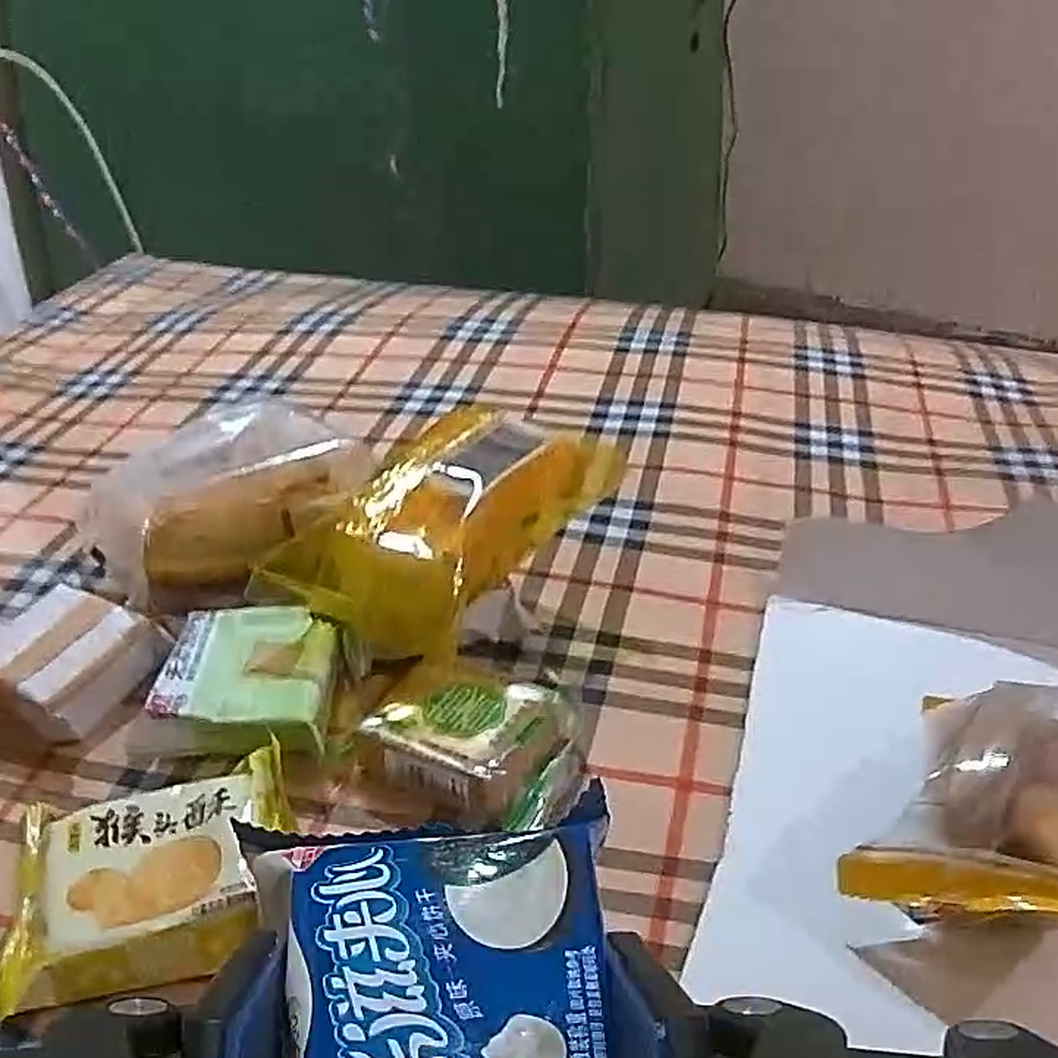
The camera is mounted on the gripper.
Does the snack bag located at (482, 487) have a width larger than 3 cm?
Yes
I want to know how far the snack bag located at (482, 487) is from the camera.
31.5 cm
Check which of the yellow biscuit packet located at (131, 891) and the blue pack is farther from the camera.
The yellow biscuit packet
